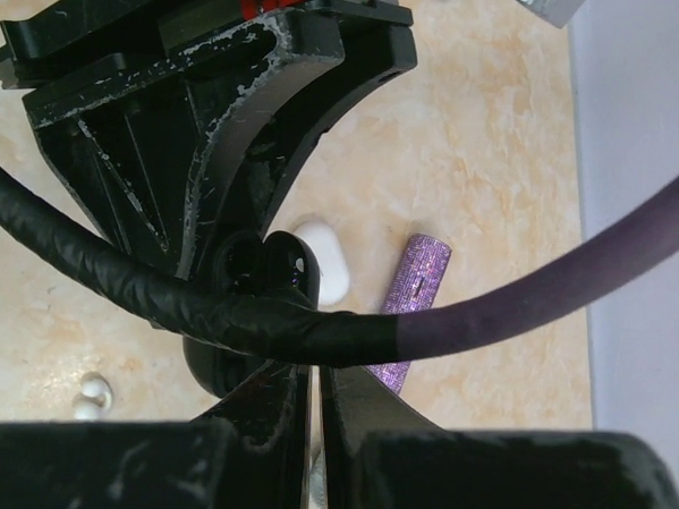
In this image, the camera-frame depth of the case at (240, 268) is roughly 6.7 inches.
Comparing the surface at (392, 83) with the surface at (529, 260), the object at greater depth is the surface at (529, 260).
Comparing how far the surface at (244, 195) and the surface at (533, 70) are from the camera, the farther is the surface at (533, 70).
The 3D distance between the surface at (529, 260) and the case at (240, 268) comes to 17.0 inches.
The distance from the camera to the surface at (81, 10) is 4.8 inches.
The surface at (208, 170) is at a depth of 5.1 inches.
